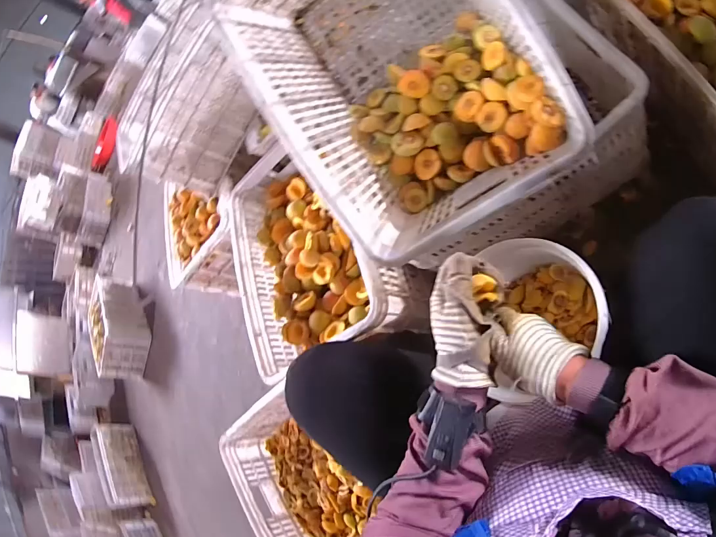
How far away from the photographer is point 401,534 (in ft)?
1.099

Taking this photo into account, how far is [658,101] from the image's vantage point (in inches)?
22.79

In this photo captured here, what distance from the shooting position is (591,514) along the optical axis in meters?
0.219

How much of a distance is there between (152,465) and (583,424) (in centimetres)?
236.3

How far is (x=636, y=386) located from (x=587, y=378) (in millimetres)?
50

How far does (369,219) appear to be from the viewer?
63.0cm

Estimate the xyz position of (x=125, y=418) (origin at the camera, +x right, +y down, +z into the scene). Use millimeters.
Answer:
(-1701, 1024, 2336)

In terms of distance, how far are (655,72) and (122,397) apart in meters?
3.296

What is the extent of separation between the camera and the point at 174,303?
1804 mm

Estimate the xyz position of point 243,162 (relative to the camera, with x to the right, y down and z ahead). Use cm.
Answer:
(-37.2, -31.9, 120.1)

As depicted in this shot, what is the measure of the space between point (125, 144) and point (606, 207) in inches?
51.03

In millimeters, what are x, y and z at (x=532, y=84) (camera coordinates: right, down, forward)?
(235, -263, 487)

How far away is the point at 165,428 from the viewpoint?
5.945 feet

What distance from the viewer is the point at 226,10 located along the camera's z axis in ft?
1.669

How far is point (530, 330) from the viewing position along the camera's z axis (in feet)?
1.204

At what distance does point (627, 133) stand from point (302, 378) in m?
0.628

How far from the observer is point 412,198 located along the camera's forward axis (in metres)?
0.722
